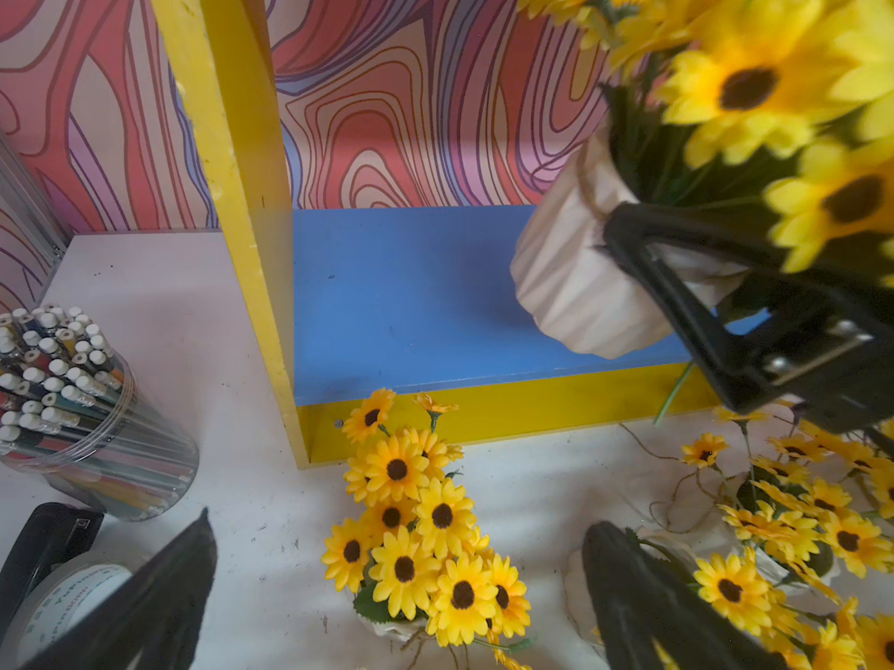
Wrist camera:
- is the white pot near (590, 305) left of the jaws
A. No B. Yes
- A
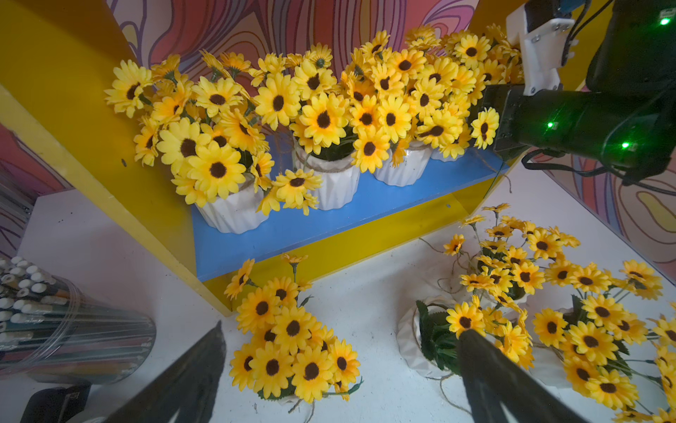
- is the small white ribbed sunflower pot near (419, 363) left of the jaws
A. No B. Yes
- A
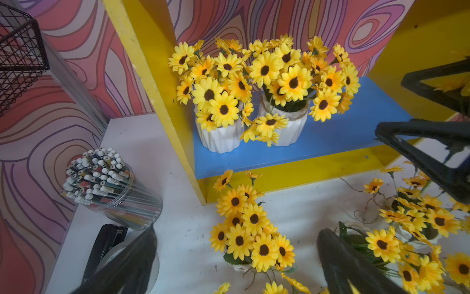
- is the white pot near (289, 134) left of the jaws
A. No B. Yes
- A
